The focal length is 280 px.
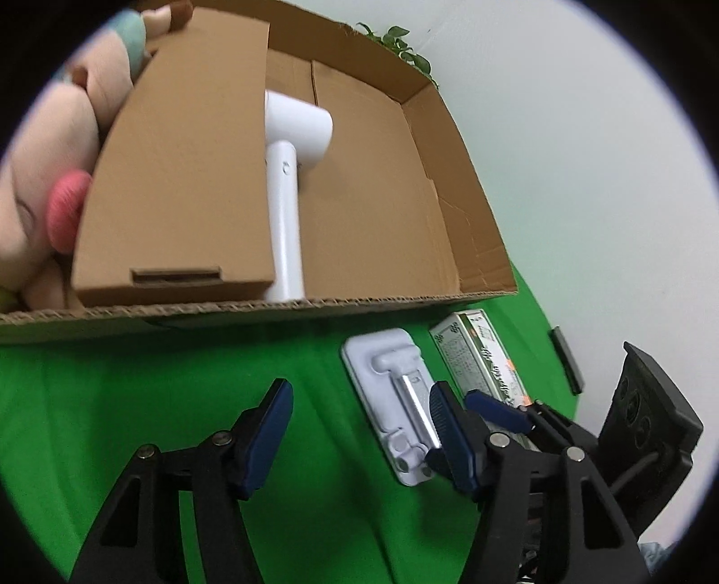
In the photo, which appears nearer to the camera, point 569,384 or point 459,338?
point 459,338

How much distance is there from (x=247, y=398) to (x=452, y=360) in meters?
0.18

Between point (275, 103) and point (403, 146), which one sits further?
point (403, 146)

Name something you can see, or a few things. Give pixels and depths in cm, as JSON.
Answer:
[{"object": "green cloth", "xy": [157, 382], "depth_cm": 10.7}, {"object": "white plastic tray", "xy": [387, 382], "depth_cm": 18.0}]

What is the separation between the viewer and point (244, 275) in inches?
3.68

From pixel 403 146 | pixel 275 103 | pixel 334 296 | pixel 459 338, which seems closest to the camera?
pixel 275 103

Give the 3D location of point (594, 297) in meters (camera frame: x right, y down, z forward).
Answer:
(0.575, -0.033, 0.505)

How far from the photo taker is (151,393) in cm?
10.2

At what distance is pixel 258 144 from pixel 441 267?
0.801 feet

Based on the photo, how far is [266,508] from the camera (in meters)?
0.11

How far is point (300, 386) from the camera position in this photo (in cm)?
15.6

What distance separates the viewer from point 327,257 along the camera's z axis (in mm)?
203

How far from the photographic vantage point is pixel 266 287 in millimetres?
104

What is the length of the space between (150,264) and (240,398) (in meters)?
0.09

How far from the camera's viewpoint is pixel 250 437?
0.07 metres

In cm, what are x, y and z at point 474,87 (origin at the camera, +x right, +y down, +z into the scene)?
(38.8, -77.6, 66.2)

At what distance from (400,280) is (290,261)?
0.13 metres

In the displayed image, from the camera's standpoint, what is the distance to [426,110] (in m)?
0.33
